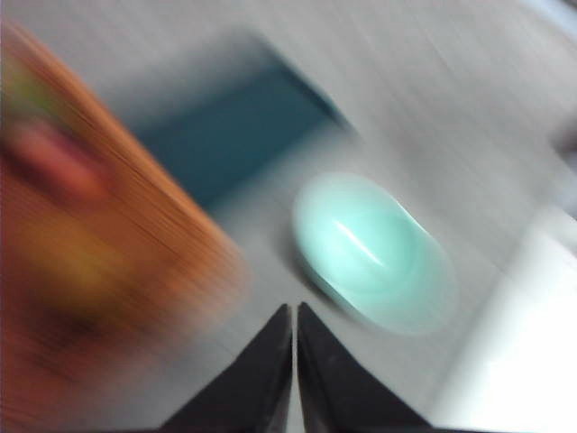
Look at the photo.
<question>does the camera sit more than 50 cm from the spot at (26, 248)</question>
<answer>no</answer>
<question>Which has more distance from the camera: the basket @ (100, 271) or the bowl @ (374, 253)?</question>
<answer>The bowl, it's more distant.</answer>
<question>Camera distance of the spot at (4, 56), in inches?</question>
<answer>Its depth is about 14.7 in.</answer>
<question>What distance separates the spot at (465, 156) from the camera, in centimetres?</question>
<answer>Looks like 55.6 cm.</answer>
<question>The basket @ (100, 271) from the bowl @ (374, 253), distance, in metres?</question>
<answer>It's about 0.261 m.</answer>
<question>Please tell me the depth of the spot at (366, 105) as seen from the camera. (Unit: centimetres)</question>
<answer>About 56.5 cm.</answer>
